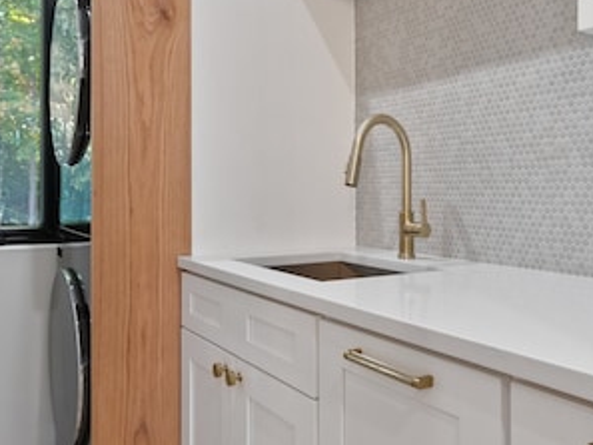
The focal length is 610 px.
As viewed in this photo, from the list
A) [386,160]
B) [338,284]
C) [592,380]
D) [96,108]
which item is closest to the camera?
[592,380]

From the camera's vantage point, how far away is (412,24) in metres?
1.81

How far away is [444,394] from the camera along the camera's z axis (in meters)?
0.86

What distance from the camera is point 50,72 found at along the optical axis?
2.18 m

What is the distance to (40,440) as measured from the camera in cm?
233

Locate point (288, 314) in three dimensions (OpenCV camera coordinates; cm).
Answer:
(-1, 18, 126)

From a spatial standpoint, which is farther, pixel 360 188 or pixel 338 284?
pixel 360 188

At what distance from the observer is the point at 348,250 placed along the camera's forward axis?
197 cm

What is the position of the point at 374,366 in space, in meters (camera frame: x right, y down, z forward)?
(0.13, 0.23, 0.98)

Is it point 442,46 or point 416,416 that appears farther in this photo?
point 442,46

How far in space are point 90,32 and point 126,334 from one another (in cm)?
83

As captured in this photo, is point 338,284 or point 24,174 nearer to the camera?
point 338,284

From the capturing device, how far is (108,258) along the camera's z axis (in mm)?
1676

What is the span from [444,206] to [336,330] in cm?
76

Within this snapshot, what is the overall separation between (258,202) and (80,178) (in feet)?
1.71

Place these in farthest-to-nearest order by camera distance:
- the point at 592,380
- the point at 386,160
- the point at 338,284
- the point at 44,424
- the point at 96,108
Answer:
the point at 44,424 → the point at 386,160 → the point at 96,108 → the point at 338,284 → the point at 592,380

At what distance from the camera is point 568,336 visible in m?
0.80

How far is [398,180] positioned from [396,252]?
23 centimetres

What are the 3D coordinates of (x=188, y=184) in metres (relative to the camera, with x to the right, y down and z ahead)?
(-0.31, -0.12, 1.77)

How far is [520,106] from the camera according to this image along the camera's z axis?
148 cm

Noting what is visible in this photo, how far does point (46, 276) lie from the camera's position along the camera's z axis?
7.60 ft

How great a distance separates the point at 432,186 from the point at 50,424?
1640mm

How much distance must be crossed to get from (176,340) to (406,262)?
688 millimetres
